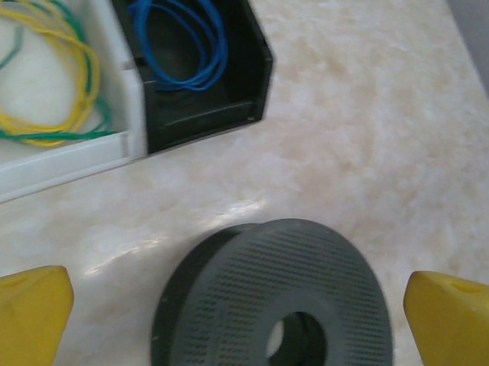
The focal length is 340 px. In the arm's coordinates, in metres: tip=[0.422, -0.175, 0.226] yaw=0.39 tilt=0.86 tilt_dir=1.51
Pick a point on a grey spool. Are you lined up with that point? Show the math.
Grey spool: at (310, 284)
Spot straight below the gripper: (120, 272)
Error right in the picture ≈ 0.137 m
Error up in the picture ≈ -0.008 m
Picture right, in the arm's axes = (cos(yaw), sin(yaw)) = (cos(0.39), sin(0.39)) = (0.925, 0.380)
Picture up, in the arm's axes = (-sin(yaw), cos(yaw)) = (-0.380, 0.925)
Move = error right × picture right + error up × picture up = 0.137 × (0.925, 0.380) + (-0.008) × (-0.380, 0.925) = (0.130, 0.045) m
Target = tip + move = (0.422, -0.175) + (0.130, 0.045) = (0.552, -0.130) m
Distance to move = √(0.130² + 0.045²) = 0.138 m
Lined up (within 0.02 m)? 0.138 ≥ 0.02, so no
